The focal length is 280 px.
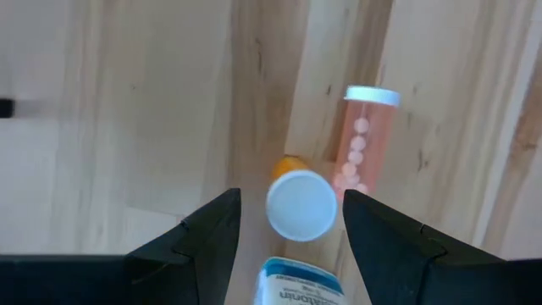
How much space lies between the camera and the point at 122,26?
154mm

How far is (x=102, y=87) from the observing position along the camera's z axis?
159 millimetres

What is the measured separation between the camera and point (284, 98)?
0.160 metres

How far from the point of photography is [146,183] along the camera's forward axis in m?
0.166

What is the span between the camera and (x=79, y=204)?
0.168 m

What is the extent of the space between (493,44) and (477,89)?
0.086ft

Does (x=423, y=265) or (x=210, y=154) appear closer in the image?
(x=423, y=265)

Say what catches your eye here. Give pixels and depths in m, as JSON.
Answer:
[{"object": "white labelled bottle", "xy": [295, 284], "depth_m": 0.145}, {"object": "white cap", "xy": [300, 206], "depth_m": 0.111}, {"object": "pink-orange vial", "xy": [359, 144], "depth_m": 0.158}]

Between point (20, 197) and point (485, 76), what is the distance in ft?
0.946

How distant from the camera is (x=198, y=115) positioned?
0.528ft

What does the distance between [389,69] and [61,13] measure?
0.189 m

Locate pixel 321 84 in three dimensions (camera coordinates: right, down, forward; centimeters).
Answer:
(2.8, -4.1, 15.8)

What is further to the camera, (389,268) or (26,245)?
(26,245)

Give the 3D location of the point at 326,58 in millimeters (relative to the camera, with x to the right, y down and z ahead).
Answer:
(31, -55, 157)

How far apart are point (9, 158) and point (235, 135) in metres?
0.138

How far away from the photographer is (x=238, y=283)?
0.176 meters

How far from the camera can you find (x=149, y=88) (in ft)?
0.522
